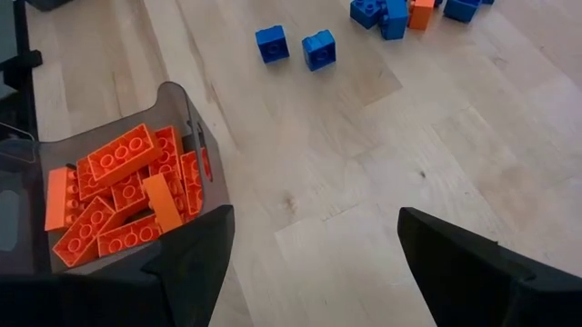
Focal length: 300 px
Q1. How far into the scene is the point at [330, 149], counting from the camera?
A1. Around 30.3 centimetres

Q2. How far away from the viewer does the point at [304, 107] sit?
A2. Around 32.4 centimetres

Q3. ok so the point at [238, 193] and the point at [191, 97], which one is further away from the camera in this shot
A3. The point at [191, 97]

